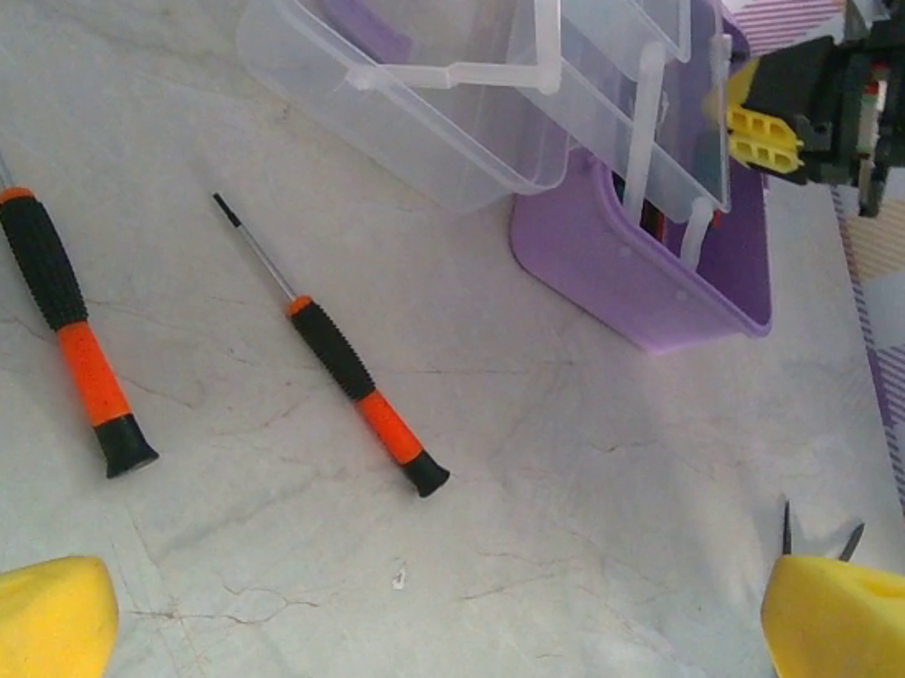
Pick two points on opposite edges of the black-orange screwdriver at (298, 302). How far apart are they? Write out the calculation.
Real size ≈ 14.6 cm
Endpoints: (218, 194), (437, 489)
Apparent size = √((437 − 218)² + (489 − 194)²) = 367 px
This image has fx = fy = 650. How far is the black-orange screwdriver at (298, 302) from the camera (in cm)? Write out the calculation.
Depth = focal length × real size ÷ apparent size = 650 × 14.6 ÷ 367 = 25.9 cm
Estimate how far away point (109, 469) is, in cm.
19.5
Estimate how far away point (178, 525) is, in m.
0.210
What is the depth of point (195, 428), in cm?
22.2
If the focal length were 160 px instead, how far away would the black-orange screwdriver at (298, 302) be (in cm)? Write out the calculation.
Depth = focal length × real size ÷ apparent size = 160 × 14.6 ÷ 367 = 6.4 cm
